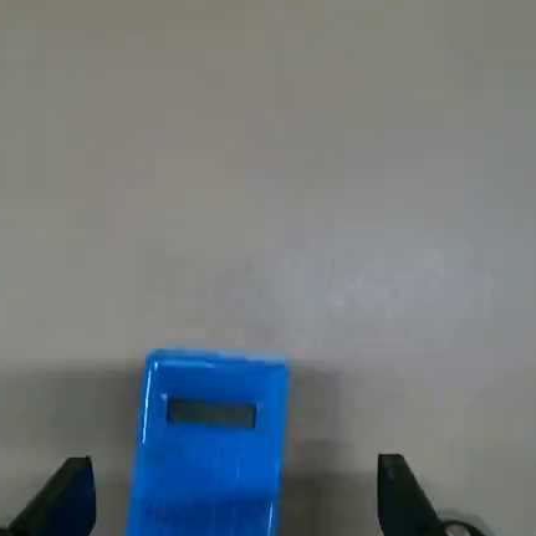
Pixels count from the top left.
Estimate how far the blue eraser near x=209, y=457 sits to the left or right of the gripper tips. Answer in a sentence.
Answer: Seen from the wrist camera, the blue eraser near x=209, y=457 is offset from the fingertips by 0.010 metres to the left.
